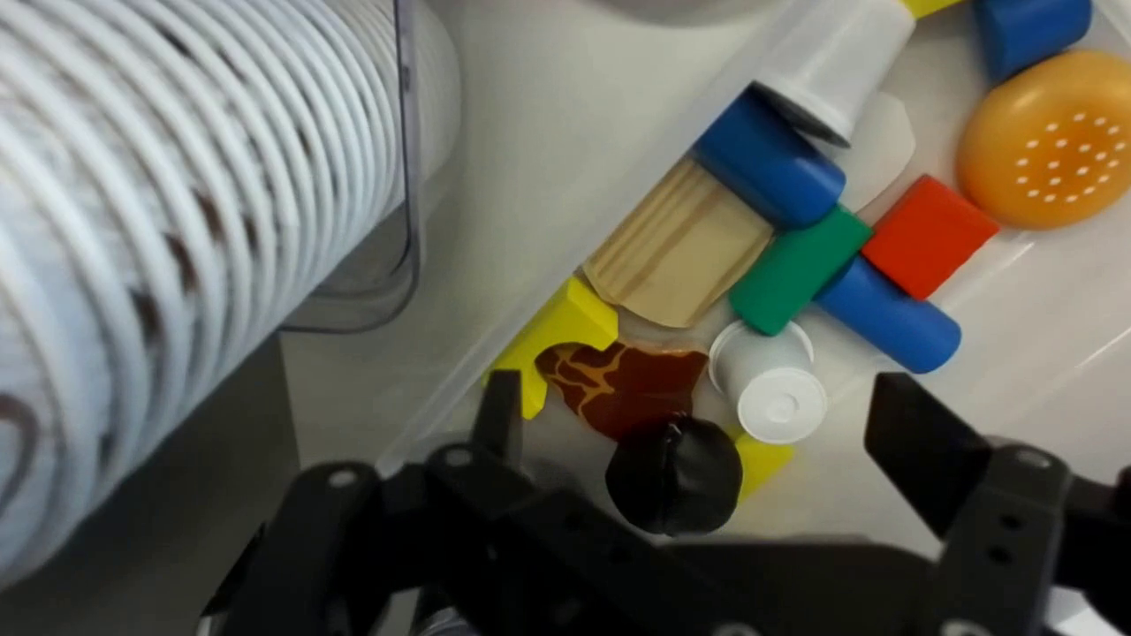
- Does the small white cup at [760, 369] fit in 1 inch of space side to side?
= No.
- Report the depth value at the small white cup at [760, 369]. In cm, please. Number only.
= 27.7
